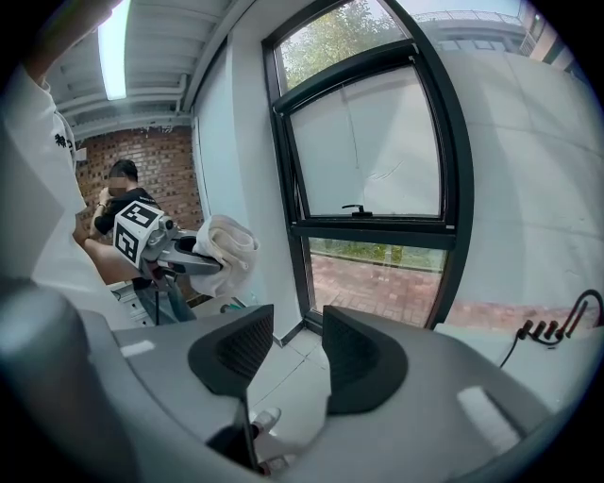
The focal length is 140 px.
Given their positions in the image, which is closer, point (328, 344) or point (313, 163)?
point (328, 344)

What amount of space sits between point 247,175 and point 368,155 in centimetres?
58.8

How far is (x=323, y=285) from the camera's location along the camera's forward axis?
114.9 centimetres

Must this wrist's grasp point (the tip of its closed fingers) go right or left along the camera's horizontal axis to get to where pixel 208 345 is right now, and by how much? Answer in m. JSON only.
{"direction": "left", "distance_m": 0.032}

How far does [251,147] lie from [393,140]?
2.208ft

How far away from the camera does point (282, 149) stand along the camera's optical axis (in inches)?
28.84

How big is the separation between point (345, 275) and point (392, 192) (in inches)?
24.49

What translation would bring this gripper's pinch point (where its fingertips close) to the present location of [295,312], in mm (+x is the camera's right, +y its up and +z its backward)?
(-31, -513, -914)

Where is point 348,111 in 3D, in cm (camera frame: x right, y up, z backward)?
(22.9, 61.0, -52.9)

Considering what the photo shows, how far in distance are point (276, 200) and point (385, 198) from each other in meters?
0.575

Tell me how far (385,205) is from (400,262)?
32.2 centimetres

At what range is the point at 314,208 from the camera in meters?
0.873

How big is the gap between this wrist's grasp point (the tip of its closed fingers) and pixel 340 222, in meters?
0.593

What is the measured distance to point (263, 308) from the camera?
0.091 metres

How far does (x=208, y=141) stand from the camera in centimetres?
86.2

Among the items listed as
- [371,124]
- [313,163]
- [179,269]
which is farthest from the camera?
[313,163]

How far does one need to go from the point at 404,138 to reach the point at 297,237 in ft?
2.548

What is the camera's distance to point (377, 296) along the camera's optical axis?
0.841 m

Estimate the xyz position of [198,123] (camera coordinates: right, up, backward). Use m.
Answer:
(-0.997, 1.134, -0.979)

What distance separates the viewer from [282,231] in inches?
33.88

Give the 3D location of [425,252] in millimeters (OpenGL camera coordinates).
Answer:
(599, -64, -557)

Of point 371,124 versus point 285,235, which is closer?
point 371,124

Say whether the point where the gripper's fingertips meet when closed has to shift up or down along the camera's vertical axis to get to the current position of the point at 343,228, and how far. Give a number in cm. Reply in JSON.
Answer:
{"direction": "up", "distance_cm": 10.1}

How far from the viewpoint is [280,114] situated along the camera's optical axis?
657 millimetres

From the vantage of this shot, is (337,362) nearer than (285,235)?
Yes

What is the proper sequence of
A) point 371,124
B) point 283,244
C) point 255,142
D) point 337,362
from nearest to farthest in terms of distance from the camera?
point 337,362
point 371,124
point 255,142
point 283,244

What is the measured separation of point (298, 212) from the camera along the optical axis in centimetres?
85.2
